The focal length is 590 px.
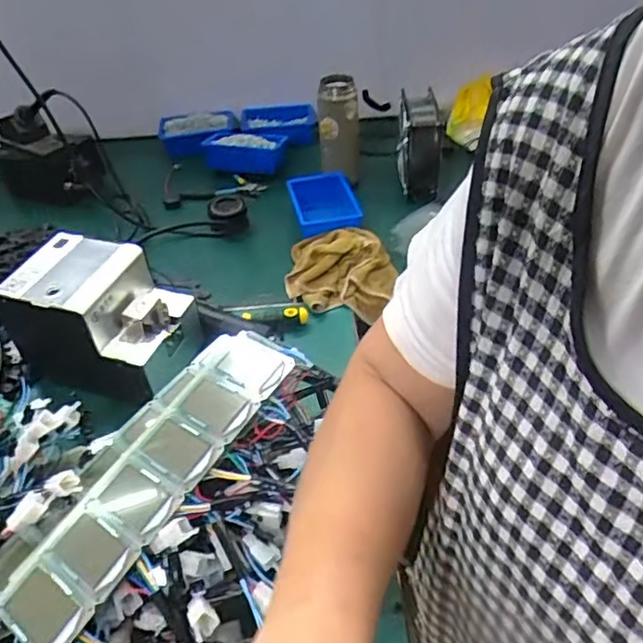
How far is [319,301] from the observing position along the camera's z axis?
0.816m

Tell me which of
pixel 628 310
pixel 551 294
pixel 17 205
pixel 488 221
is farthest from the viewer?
pixel 17 205

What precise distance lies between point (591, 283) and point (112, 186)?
1.024 meters

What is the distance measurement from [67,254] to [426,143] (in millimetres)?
574

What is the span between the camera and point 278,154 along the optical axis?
109.5 cm

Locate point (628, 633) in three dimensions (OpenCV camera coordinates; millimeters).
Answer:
(117, 119, 227)

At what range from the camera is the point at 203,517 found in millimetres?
478

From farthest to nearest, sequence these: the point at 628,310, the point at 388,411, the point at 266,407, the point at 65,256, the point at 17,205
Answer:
1. the point at 17,205
2. the point at 65,256
3. the point at 266,407
4. the point at 388,411
5. the point at 628,310

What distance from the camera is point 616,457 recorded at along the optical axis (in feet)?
0.731

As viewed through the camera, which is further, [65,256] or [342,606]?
[65,256]

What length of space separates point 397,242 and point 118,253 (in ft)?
1.393

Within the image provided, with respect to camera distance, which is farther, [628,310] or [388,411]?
[388,411]

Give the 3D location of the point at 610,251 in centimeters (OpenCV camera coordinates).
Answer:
(11.3, -2.7, 23.3)

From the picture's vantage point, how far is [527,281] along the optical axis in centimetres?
26.3

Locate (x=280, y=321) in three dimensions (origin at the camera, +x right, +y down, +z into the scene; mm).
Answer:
(-55, -1, 790)

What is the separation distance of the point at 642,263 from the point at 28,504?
48.1cm

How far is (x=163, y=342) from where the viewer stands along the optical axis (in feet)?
2.279

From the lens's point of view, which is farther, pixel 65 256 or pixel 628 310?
pixel 65 256

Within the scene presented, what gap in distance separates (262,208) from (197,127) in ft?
0.897

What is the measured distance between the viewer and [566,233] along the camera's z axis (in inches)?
9.72

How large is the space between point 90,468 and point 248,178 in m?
0.682

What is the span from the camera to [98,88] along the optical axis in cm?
101.2

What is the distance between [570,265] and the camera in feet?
0.805
